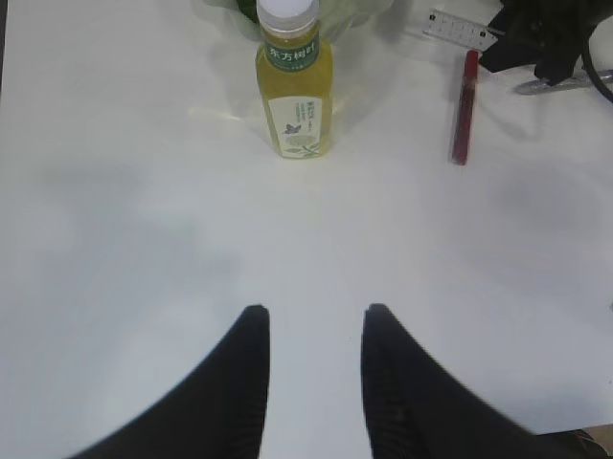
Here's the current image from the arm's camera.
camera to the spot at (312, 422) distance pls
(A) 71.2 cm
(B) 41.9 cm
(B)
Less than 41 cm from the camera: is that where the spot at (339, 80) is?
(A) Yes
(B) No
(B)
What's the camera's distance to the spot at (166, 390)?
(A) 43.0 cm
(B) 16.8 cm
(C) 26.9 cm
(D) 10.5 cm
(A)
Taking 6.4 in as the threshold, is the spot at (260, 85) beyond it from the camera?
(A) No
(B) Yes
(B)
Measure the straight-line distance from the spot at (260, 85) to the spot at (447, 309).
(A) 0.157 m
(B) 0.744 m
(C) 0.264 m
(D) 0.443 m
(C)
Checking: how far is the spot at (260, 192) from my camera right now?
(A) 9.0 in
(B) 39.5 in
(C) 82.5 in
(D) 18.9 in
(D)
